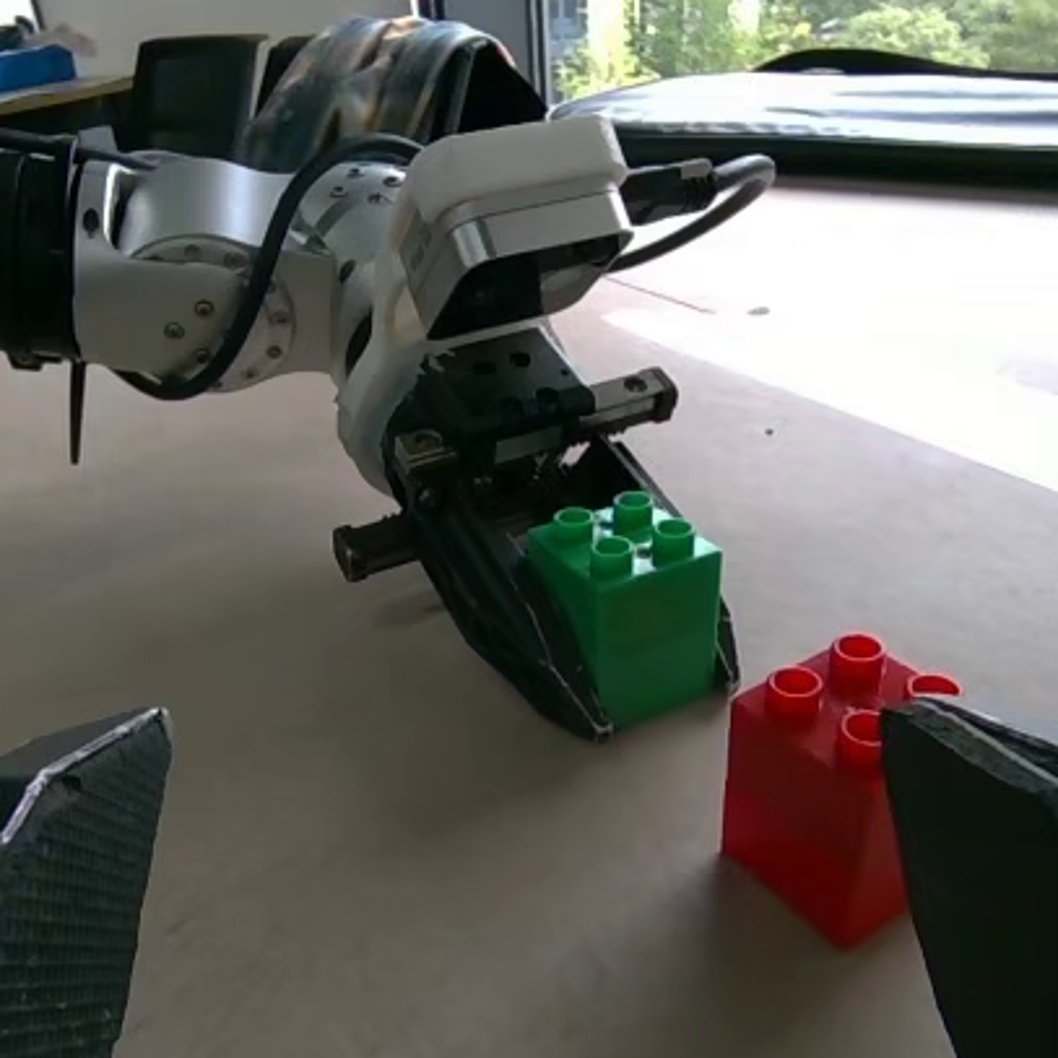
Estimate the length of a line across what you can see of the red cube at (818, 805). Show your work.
Real span ≈ 5.0 cm
Endpoints: (793, 908), (861, 636)
Span in pixels = √((861 - 793)² + (908 - 636)²) = 280 px
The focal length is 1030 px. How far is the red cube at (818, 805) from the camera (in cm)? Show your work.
Distance = focal length × real span / span in pixels = 1030 × 5.0 / 280 = 18.4 cm
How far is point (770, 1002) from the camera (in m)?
0.17
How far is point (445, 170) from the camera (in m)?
0.21
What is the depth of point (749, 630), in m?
0.25
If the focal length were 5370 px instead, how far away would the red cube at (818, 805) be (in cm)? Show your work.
Distance = focal length × real span / span in pixels = 5370 × 5.0 / 280 = 95.9 cm
